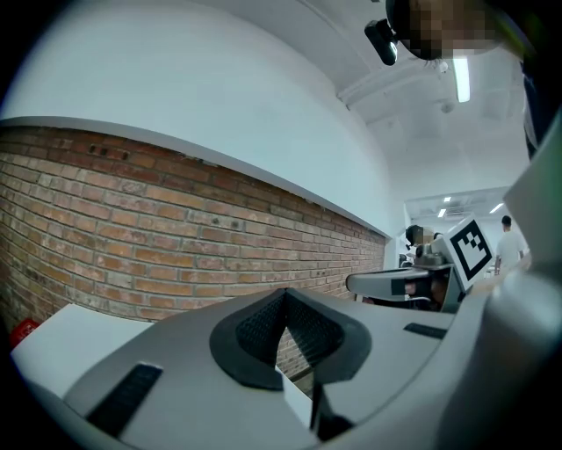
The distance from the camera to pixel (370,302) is 0.153 m.
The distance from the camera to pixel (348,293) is 1.104 m.
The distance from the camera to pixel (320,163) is 0.724 m.
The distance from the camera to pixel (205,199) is 0.493 m.
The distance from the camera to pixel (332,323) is 0.056 m.
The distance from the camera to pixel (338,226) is 1.041 m.
